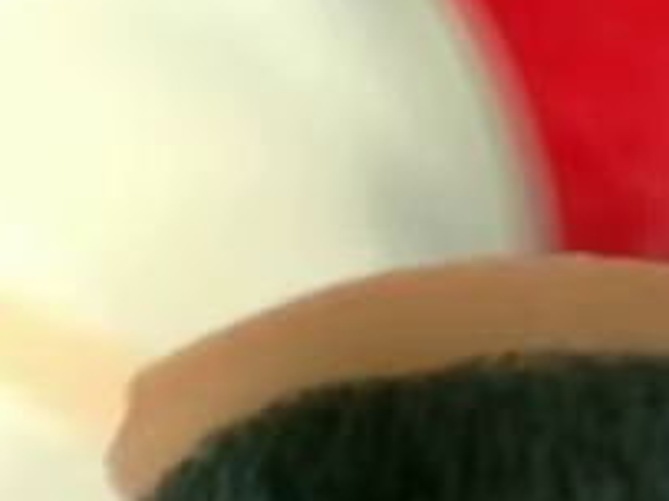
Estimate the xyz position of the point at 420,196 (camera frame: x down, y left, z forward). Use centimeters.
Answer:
(-1.1, -1.8, 21.5)

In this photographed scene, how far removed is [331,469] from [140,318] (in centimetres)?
13.1

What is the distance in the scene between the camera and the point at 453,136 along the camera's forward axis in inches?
8.42

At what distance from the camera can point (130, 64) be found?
20.6 cm

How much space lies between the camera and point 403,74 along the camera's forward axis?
213 mm

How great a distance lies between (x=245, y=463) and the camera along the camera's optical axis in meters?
0.080

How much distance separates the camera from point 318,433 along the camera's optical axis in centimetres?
7.8

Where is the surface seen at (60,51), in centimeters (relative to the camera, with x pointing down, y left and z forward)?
(-3.4, 4.6, 20.3)

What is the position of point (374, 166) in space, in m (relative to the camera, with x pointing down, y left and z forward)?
(-0.016, -0.009, 0.215)

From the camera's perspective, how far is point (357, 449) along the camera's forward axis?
0.252 feet

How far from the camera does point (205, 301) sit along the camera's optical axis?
0.208m

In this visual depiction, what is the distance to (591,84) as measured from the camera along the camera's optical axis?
0.770ft

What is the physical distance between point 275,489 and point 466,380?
0.053 feet

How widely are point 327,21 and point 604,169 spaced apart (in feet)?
0.226

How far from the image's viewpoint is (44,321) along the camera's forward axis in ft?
0.656
